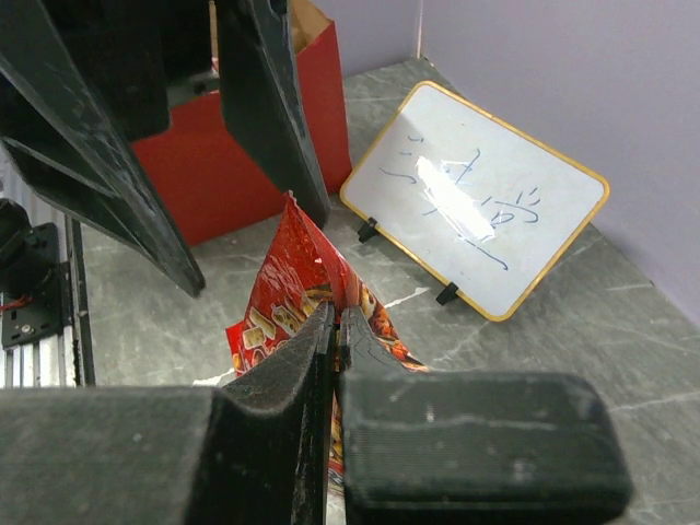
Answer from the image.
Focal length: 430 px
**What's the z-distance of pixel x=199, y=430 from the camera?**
0.03 meters

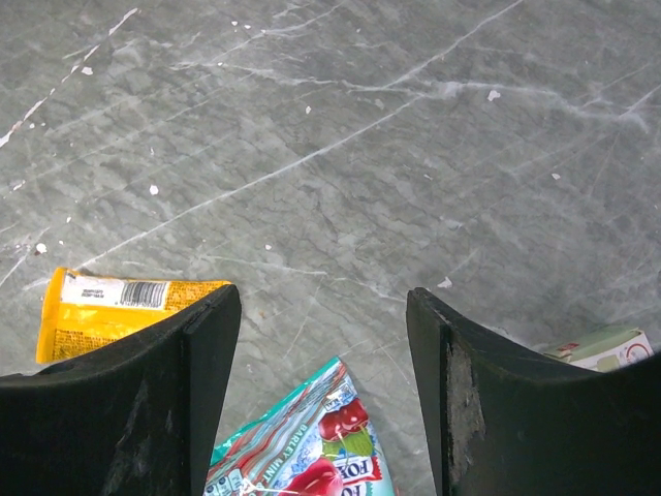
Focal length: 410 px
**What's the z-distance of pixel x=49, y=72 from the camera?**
0.32 meters

